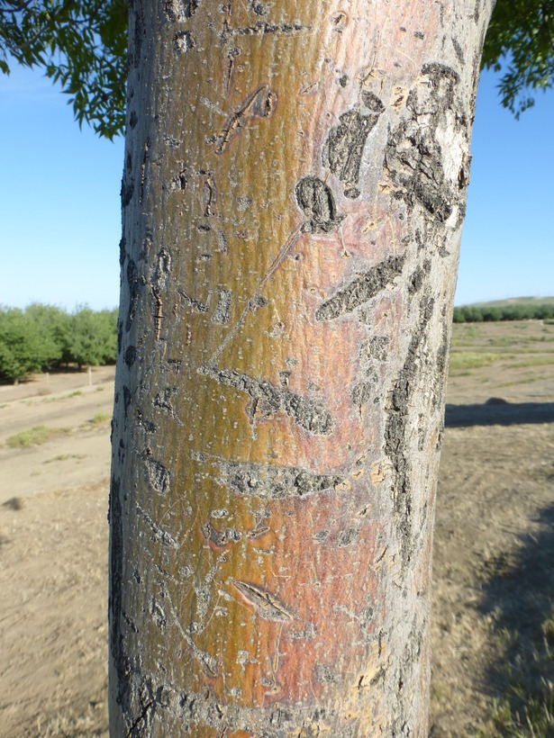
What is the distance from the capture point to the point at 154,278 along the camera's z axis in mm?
825

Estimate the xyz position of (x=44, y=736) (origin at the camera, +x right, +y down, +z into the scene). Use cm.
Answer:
(-96, 152, 222)

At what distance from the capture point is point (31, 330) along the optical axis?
24859 mm

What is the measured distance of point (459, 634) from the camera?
2.71 metres

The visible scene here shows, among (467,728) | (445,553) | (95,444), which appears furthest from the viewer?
(95,444)

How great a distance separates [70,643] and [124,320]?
2697 mm

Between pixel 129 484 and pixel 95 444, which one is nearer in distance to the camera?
pixel 129 484

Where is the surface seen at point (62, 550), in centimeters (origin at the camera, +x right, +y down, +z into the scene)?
(-168, 142, 420)

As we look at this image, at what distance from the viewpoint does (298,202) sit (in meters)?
0.75

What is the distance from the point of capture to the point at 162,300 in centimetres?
82

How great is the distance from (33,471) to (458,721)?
24.2ft

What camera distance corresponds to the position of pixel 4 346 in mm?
23922

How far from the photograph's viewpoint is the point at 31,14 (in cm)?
394

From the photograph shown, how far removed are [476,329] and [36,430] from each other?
1201 inches

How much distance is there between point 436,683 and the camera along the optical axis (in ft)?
7.79

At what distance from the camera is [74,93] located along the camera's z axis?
3859 mm

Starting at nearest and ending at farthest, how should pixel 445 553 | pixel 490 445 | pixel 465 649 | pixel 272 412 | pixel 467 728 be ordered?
pixel 272 412
pixel 467 728
pixel 465 649
pixel 445 553
pixel 490 445

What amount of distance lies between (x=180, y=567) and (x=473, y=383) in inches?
570

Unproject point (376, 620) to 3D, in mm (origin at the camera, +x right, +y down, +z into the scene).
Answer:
(153, 389, 829)

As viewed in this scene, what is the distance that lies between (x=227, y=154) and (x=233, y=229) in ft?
0.35

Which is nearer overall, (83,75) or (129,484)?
(129,484)

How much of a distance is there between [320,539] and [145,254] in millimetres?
508

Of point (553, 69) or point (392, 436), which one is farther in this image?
point (553, 69)
